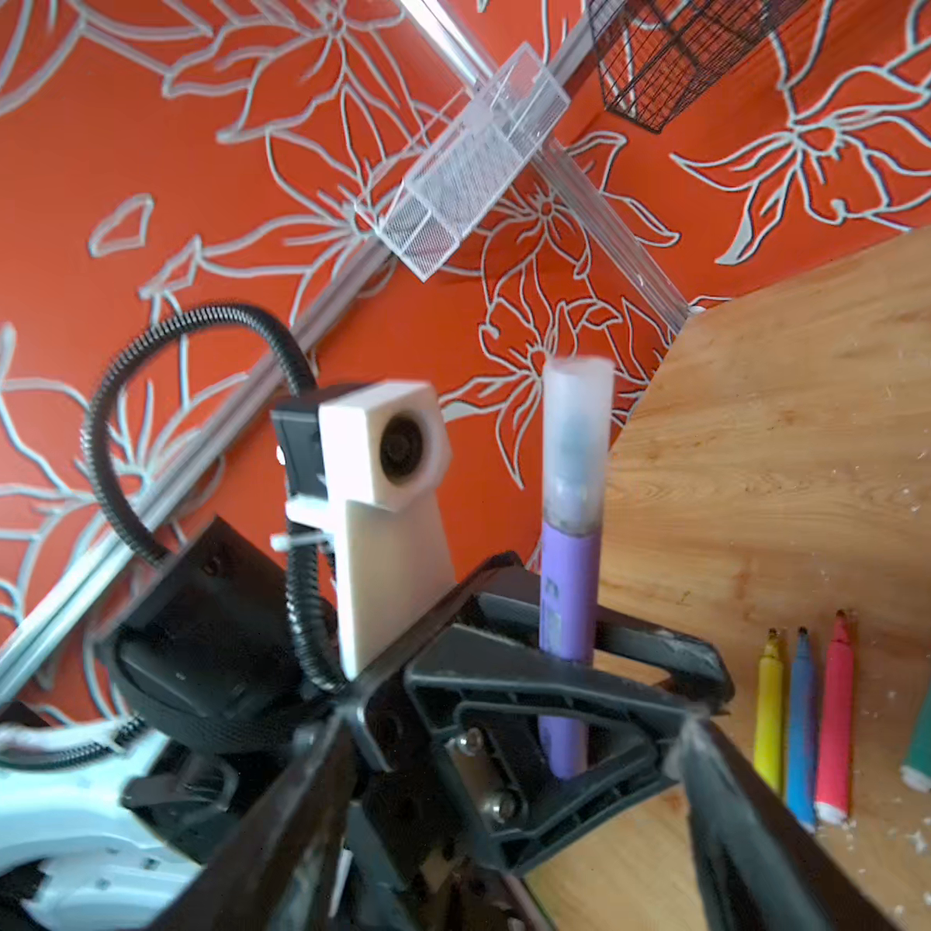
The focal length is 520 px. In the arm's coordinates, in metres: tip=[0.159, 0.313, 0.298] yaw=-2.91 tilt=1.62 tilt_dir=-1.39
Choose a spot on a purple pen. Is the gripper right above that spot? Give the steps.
Purple pen: pixel (574, 379)
Going straight down, the gripper lands: below the image
Offset right in the image ~ 0.047 m
Offset up in the image ~ 0.043 m
Image right, in the arm's axes = (cos(yaw), sin(yaw)) = (cos(-2.91), sin(-2.91)) = (-0.973, -0.230)
Image up, in the arm's axes = (-sin(yaw), cos(yaw)) = (0.230, -0.973)
Move = offset right * image right + offset up * image up = 0.047 * (-0.973, -0.230) + 0.043 * (0.230, -0.973) = (-0.036, -0.053) m
Goal = tip + move = (0.159, 0.313) + (-0.036, -0.053) = (0.123, 0.260) m
Length of the move = sqrt((-0.036)**2 + (-0.053)**2) = 0.064 m
Lined up (within 0.02 m)? 0.064 >= 0.02, so no
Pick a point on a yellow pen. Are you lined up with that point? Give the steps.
Yellow pen: pixel (771, 667)
Going straight down, the gripper lands: below the image
Offset right in the image ~ -0.017 m
Offset up in the image ~ 0.212 m
Image right, in the arm's axes = (cos(yaw), sin(yaw)) = (cos(-2.91), sin(-2.91)) = (-0.973, -0.230)
Image up, in the arm's axes = (-sin(yaw), cos(yaw)) = (0.230, -0.973)
Move = offset right * image right + offset up * image up = -0.017 * (-0.973, -0.230) + 0.212 * (0.230, -0.973) = (0.065, -0.202) m
Goal = tip + move = (0.159, 0.313) + (0.065, -0.202) = (0.224, 0.111) m
Length of the move = sqrt(0.065**2 + (-0.202)**2) = 0.212 m
Lined up (within 0.02 m)? 0.212 >= 0.02, so no
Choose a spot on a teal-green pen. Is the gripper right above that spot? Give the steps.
Teal-green pen: pixel (921, 767)
Going straight down, the gripper lands: below the image
Offset right in the image ~ 0.024 m
Offset up in the image ~ 0.120 m
Image right, in the arm's axes = (cos(yaw), sin(yaw)) = (cos(-2.91), sin(-2.91)) = (-0.973, -0.230)
Image up, in the arm's axes = (-sin(yaw), cos(yaw)) = (0.230, -0.973)
Move = offset right * image right + offset up * image up = 0.024 * (-0.973, -0.230) + 0.120 * (0.230, -0.973) = (0.004, -0.122) m
Goal = tip + move = (0.159, 0.313) + (0.004, -0.122) = (0.163, 0.191) m
Length of the move = sqrt(0.004**2 + (-0.122)**2) = 0.122 m
Lined up (within 0.02 m)? 0.122 >= 0.02, so no
